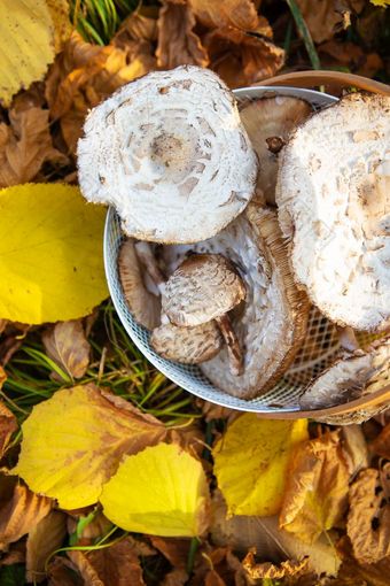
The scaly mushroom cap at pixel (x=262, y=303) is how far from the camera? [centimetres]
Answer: 69.1 cm
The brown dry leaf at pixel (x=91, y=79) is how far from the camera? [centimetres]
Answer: 78.8 cm
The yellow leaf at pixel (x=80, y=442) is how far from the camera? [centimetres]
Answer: 76.9 cm
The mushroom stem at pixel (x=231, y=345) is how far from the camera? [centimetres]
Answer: 70.4 cm
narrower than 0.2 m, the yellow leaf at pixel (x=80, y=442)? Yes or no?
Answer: yes
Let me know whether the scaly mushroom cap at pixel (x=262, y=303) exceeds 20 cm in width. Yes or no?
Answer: no
